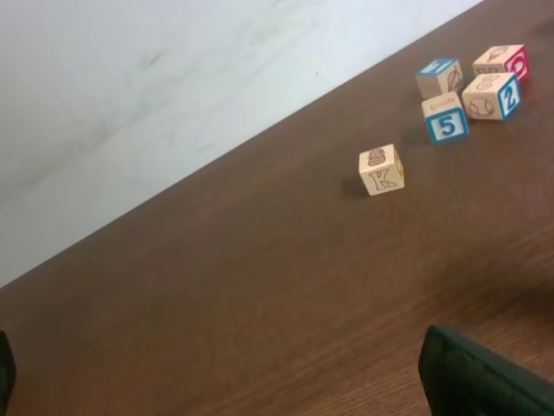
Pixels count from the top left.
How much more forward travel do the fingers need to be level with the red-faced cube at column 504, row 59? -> 0.321m
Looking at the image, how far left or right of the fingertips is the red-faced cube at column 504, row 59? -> 0.257m to the right
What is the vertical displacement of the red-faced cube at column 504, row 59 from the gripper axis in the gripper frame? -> 0.025m up
